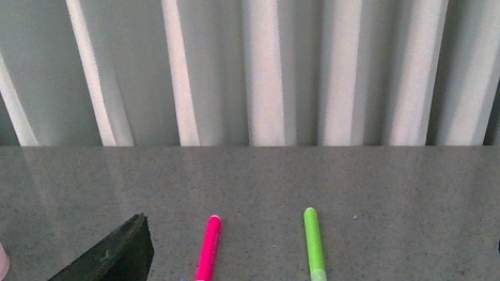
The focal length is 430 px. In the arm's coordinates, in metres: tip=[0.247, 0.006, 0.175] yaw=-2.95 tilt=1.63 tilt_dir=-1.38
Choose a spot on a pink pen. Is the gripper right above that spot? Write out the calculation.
Pink pen: at (205, 267)
Going straight down, the gripper lands: below the image
Gap right in the image ≈ -0.095 m
Gap up in the image ≈ 0.246 m
Image right, in the arm's axes = (cos(yaw), sin(yaw)) = (cos(-2.95), sin(-2.95)) = (-0.982, -0.190)
Image up, in the arm's axes = (-sin(yaw), cos(yaw)) = (0.190, -0.982)
Move = gap right * image right + gap up * image up = -0.095 * (-0.982, -0.190) + 0.246 * (0.190, -0.982) = (0.140, -0.224) m
New position = tip + move = (0.247, 0.006) + (0.140, -0.224) = (0.387, -0.218) m
Distance to move = sqrt(0.140^2 + (-0.224)^2) = 0.264 m
Lined up (within 0.02 m)? 0.264 >= 0.02, so no
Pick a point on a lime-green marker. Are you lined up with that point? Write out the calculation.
Lime-green marker: at (317, 269)
Going straight down, the gripper lands: below the image
Gap right in the image ≈ 0.018 m
Gap up in the image ≈ 0.242 m
Image right, in the arm's axes = (cos(yaw), sin(yaw)) = (cos(-2.95), sin(-2.95)) = (-0.982, -0.190)
Image up, in the arm's axes = (-sin(yaw), cos(yaw)) = (0.190, -0.982)
Move = gap right * image right + gap up * image up = 0.018 * (-0.982, -0.190) + 0.242 * (0.190, -0.982) = (0.028, -0.241) m
New position = tip + move = (0.247, 0.006) + (0.028, -0.241) = (0.275, -0.235) m
Distance to move = sqrt(0.028^2 + (-0.241)^2) = 0.243 m
Lined up (within 0.02 m)? 0.243 >= 0.02, so no
